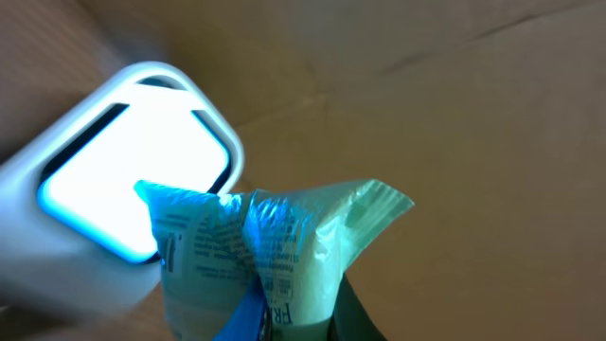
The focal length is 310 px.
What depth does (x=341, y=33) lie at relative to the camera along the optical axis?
196 mm

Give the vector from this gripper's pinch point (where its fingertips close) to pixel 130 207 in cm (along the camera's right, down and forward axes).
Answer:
(-8.7, -1.5, 6.2)

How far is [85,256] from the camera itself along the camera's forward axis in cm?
14.9

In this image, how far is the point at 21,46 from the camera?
0.619 ft

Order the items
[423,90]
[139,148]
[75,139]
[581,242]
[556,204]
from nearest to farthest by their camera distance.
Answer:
[75,139]
[139,148]
[423,90]
[556,204]
[581,242]

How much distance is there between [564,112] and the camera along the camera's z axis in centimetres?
19.4

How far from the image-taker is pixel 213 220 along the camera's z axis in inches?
3.89

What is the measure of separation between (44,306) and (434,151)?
277 millimetres

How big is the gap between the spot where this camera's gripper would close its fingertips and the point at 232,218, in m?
0.029

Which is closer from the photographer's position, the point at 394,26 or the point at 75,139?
the point at 75,139

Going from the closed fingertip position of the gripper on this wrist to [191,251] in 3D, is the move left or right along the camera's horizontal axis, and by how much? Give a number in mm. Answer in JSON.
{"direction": "left", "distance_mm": 35}

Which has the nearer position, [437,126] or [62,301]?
[62,301]

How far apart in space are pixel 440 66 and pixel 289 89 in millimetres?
106

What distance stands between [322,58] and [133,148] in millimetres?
131

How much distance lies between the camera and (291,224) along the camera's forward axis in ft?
0.255

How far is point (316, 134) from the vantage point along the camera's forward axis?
25.9cm

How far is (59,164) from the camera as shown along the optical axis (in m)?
0.132

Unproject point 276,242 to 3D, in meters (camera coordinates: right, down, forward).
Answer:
(-0.006, 0.018, 0.076)

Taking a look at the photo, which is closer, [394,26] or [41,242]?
[41,242]

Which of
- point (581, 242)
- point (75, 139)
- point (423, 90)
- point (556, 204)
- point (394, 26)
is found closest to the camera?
point (75, 139)

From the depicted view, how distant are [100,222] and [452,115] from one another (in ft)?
0.735

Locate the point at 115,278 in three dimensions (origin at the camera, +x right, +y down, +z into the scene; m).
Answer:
(-0.095, 0.057, 0.157)

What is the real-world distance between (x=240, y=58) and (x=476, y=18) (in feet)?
0.500

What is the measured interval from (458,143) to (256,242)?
20.1 centimetres

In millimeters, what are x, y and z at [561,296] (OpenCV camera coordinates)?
(284, 138, 330)

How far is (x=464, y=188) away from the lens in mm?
260

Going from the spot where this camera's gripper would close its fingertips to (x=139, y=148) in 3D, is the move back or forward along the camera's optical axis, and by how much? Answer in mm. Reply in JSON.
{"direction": "forward", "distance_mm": 63}
